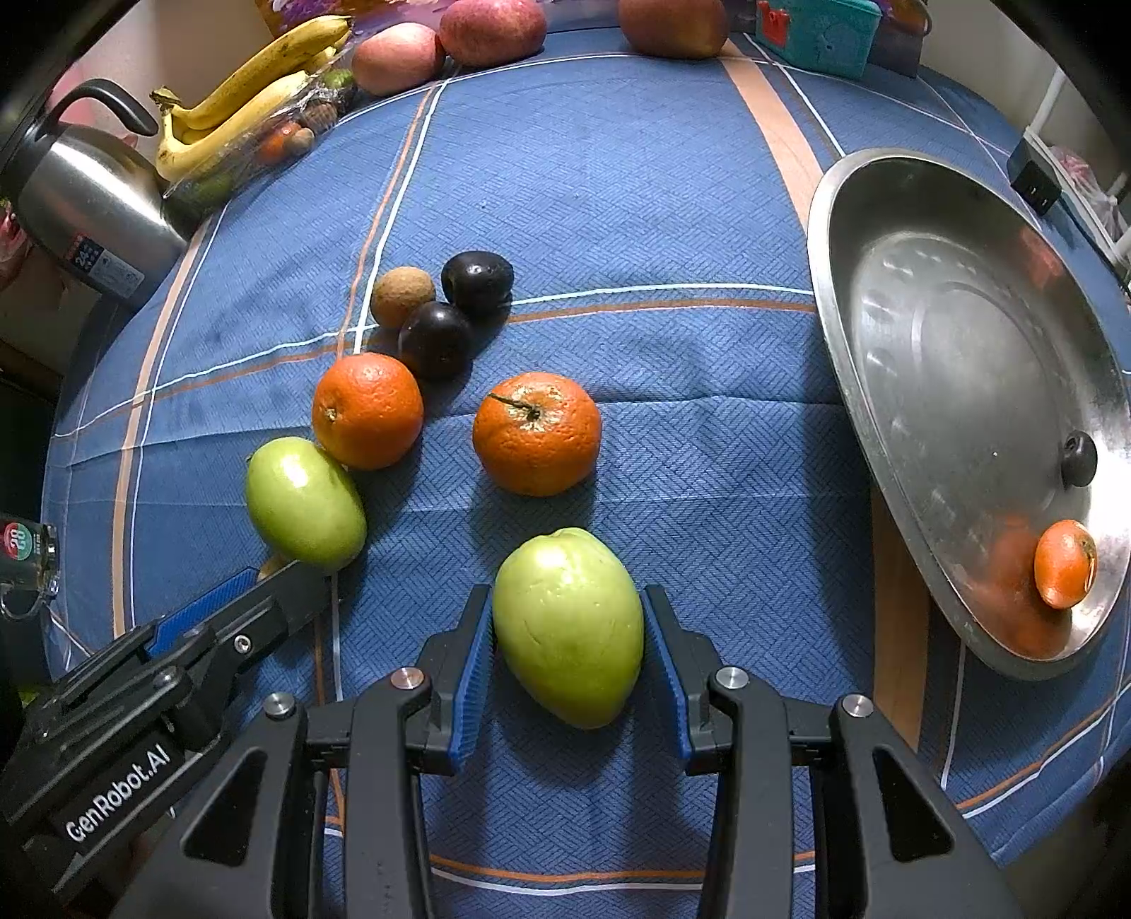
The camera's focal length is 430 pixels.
Q1. Please work out how wide the mandarin is.
A1. 0.036m

Q2. I'm trying to figure out if the pale green fruit or the steel pan is closer to the camera. Which?
A2. The pale green fruit

Q3. how far between the mandarin at (536, 433) and the pale green fruit at (569, 625)
A3. 0.049m

